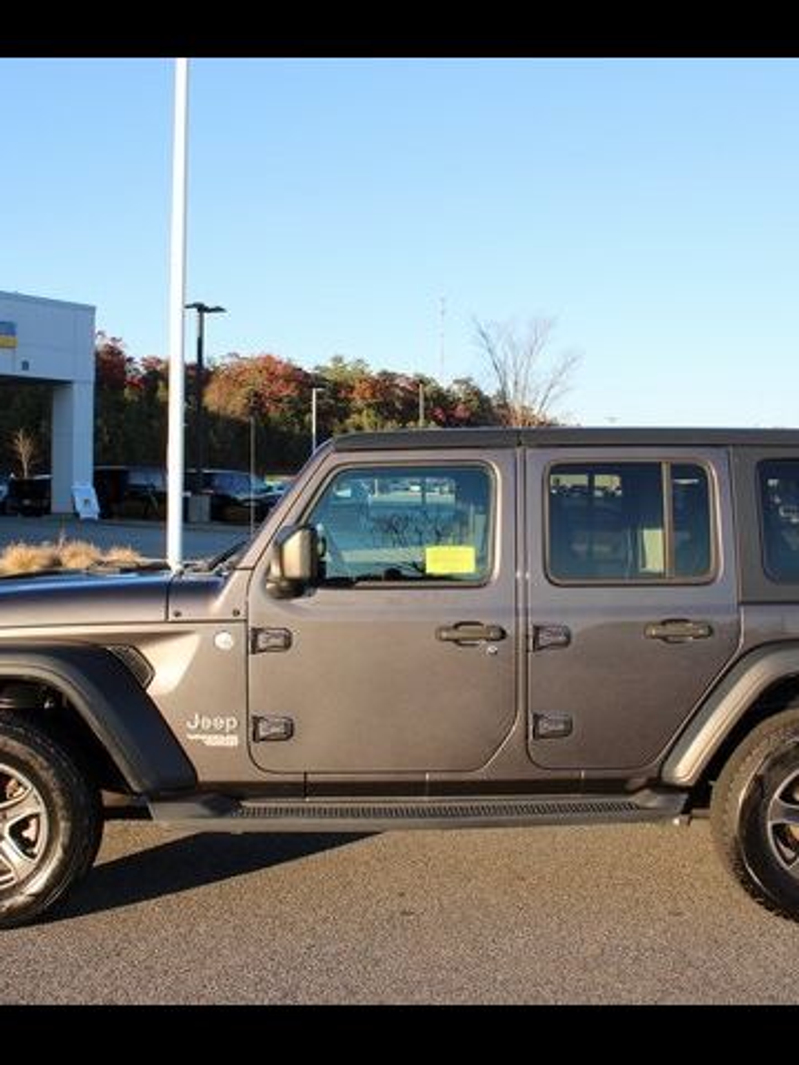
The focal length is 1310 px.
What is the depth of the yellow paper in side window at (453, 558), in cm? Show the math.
Endpoints: (424, 560), (477, 560)
Real size ≈ 21.0 cm
Size in the image = 477 − 424 = 53 px
Distance from the camera = focal length × real size / size in the image = 1310 × 21.0 / 53 = 519.1 cm
